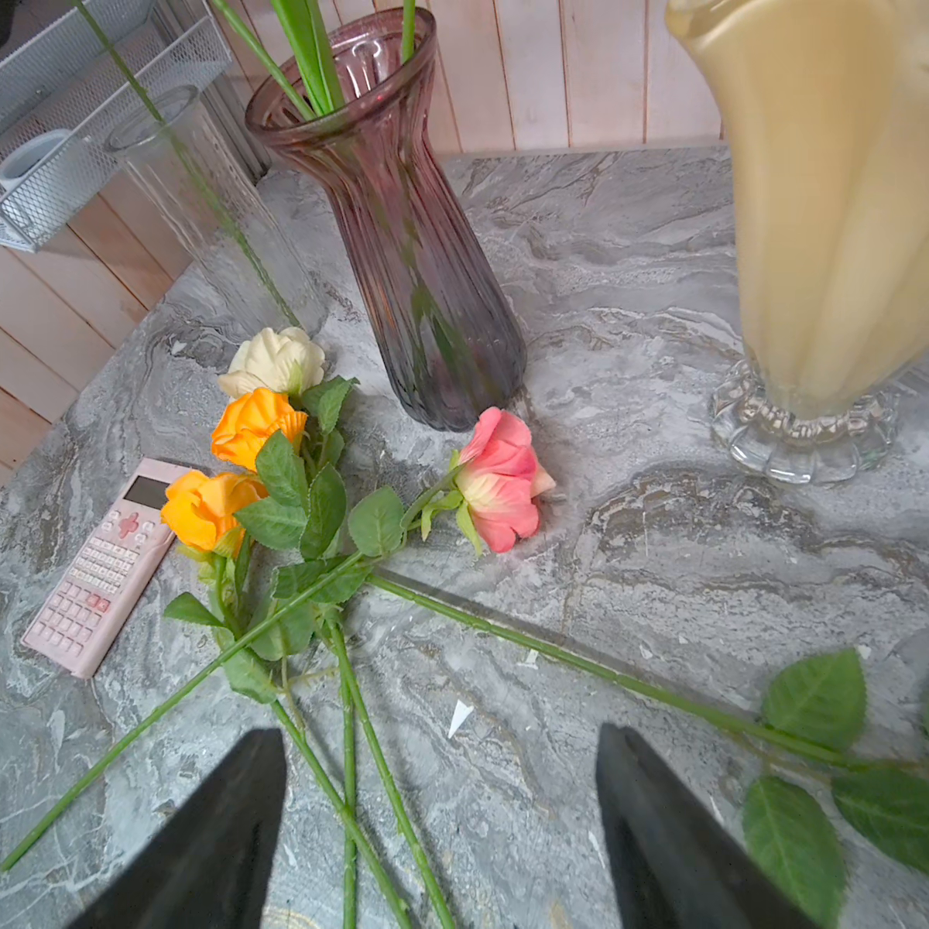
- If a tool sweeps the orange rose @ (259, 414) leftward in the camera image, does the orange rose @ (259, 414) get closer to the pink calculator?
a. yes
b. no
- a.
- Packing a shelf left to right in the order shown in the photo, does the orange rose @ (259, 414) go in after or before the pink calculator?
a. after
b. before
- a.
